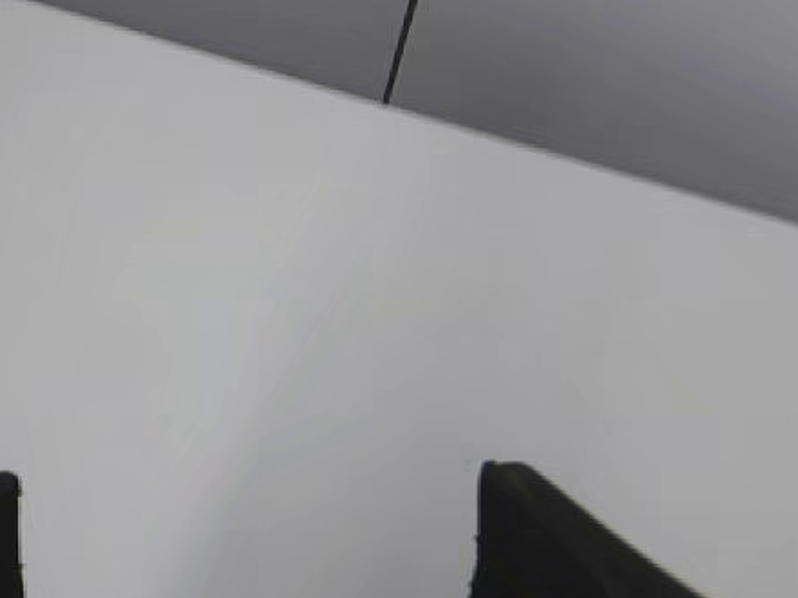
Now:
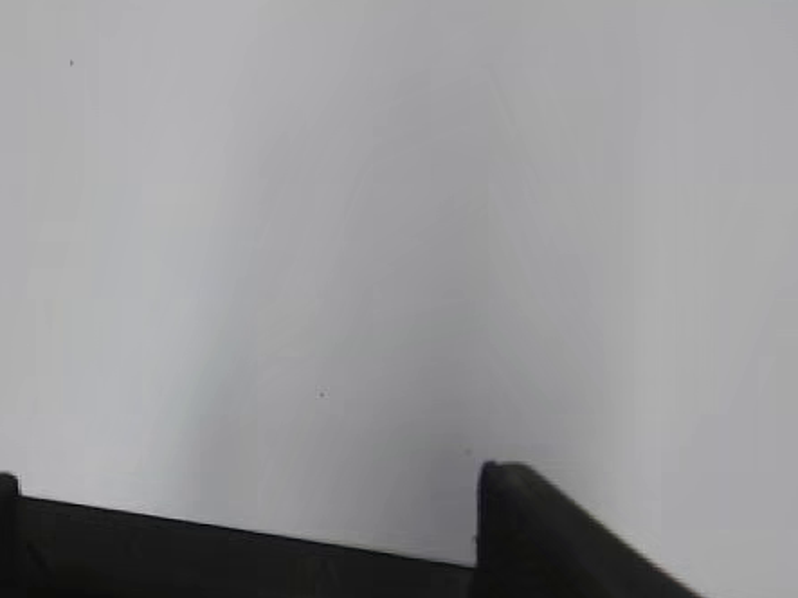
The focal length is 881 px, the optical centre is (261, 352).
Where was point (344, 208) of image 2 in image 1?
out of view
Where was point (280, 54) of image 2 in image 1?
out of view
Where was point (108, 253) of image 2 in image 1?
out of view
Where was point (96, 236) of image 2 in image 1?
out of view
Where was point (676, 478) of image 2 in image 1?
out of view
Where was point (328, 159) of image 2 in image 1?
out of view
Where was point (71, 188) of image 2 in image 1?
out of view
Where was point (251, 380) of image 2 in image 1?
out of view
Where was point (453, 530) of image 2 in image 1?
out of view
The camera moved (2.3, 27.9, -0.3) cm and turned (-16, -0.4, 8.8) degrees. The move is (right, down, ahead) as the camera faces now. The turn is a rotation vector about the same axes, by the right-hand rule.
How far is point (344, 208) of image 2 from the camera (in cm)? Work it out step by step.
Same point in image 1: out of view, so can't triangulate
Depth ≈ 30.5 cm
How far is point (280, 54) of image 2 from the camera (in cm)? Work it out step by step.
Same point in image 1: out of view, so can't triangulate
Depth ≈ 31.5 cm
